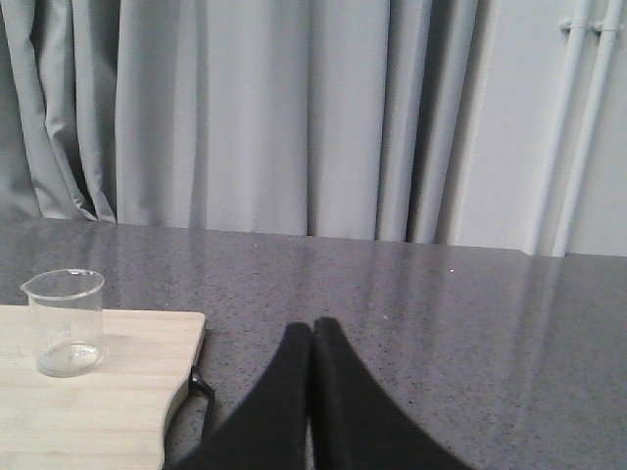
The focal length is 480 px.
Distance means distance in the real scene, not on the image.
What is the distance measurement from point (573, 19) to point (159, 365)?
2.361ft

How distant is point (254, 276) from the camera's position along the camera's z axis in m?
0.587

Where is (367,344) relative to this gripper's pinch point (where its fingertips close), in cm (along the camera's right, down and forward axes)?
(4.7, 8.1, 33.4)

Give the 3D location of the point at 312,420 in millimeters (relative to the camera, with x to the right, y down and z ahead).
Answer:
(-1, 39, 97)

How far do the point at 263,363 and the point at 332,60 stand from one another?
0.476 metres

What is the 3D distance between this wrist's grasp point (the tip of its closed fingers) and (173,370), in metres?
0.268

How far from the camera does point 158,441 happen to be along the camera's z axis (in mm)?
283

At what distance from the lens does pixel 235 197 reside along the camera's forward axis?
30.43 inches

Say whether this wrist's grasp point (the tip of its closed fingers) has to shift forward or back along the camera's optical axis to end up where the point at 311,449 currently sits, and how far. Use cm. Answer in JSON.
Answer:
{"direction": "forward", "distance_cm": 15.5}

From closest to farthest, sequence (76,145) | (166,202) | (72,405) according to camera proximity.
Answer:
(72,405)
(76,145)
(166,202)

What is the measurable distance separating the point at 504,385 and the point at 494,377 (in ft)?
0.038

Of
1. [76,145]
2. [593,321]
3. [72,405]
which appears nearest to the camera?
[72,405]

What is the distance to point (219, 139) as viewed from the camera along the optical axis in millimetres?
759

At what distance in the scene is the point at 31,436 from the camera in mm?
278

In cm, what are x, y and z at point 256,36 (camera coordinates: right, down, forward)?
(-8.6, -26.8, 68.8)

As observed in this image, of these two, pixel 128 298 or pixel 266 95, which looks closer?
pixel 128 298

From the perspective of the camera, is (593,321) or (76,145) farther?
(76,145)

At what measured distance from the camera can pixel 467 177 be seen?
76.4 cm

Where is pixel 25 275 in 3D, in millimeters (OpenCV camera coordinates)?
(-320, 56, 533)

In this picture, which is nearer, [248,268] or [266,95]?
[248,268]

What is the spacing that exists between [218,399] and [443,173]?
53.2 centimetres

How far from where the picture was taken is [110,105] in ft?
2.319

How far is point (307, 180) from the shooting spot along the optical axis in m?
0.761

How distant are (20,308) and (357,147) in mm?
488

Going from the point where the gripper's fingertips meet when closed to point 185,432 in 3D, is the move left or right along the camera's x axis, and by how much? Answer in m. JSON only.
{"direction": "left", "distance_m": 0.087}

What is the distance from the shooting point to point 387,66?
2.306ft

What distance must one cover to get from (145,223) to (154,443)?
1.716 feet
